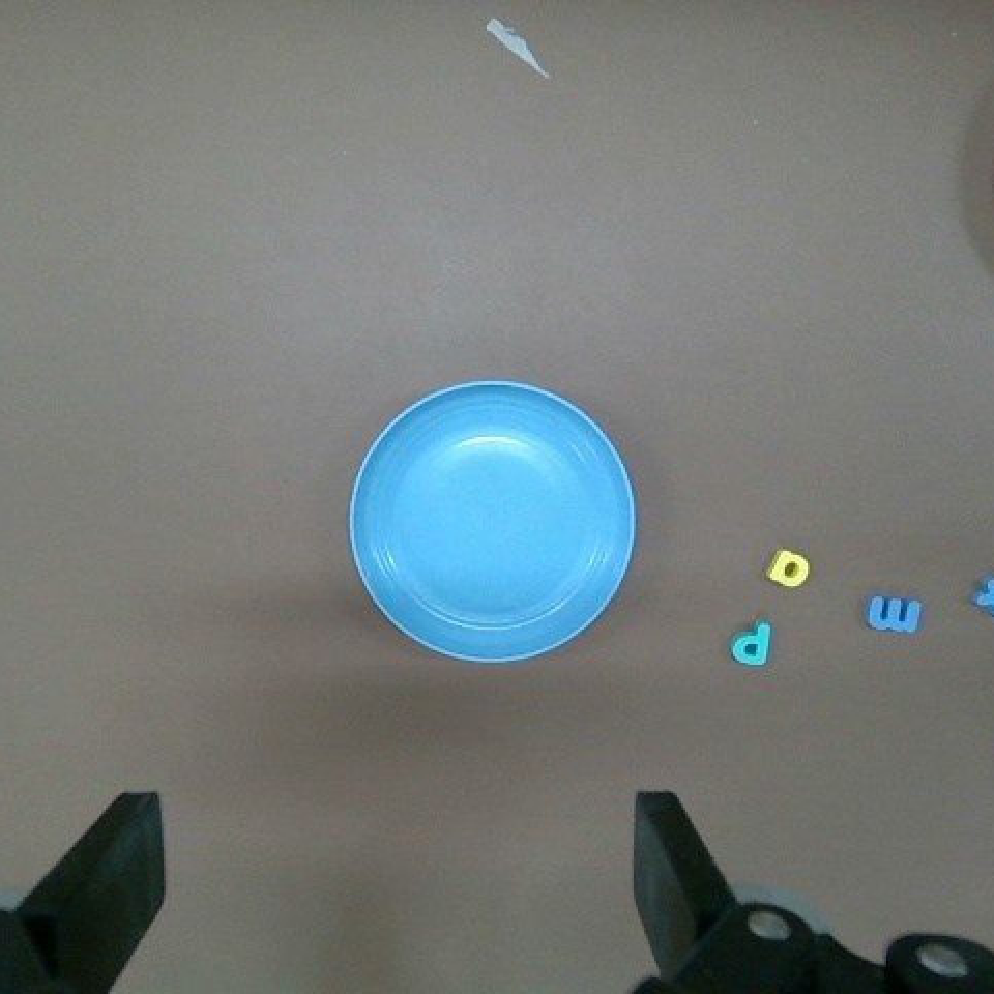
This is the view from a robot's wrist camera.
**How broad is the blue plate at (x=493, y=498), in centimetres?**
~19 cm

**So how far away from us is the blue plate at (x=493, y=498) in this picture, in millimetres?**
~572 mm

